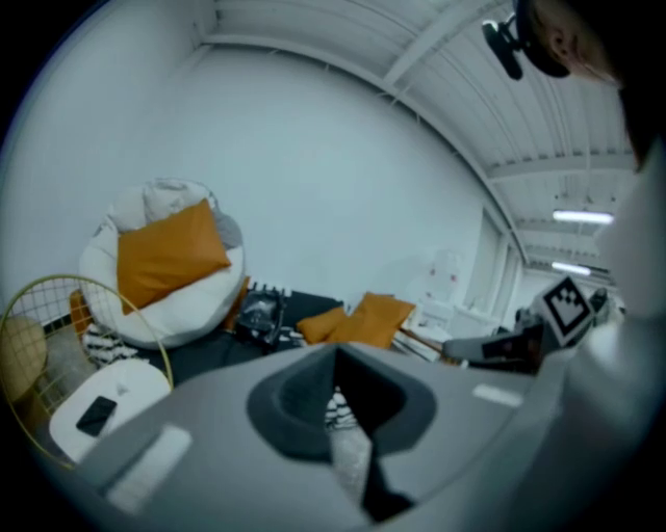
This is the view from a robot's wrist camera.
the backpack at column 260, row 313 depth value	81.6 cm.
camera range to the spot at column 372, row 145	114.4 cm.
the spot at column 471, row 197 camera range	173.7 cm.
